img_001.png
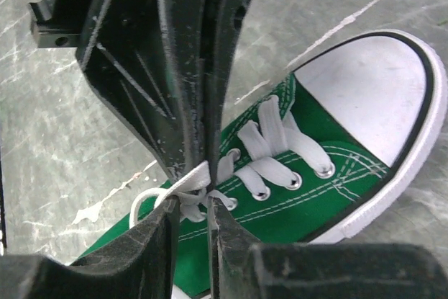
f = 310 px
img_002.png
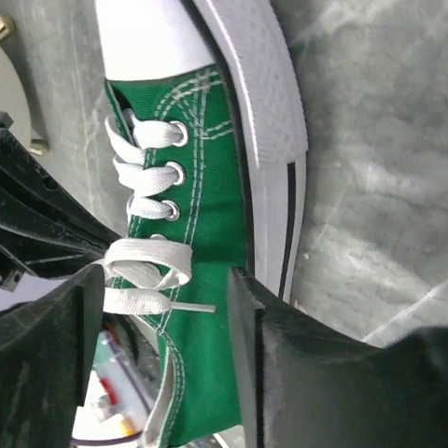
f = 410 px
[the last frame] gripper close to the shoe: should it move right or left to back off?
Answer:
left
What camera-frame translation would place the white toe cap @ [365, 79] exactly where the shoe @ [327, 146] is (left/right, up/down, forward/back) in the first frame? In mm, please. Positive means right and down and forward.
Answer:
[-18, 32, 2]
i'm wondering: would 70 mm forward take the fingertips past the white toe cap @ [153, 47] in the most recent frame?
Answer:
yes
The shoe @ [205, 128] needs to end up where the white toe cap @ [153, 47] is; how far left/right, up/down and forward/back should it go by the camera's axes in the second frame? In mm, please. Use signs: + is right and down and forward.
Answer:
[-18, -26, -4]
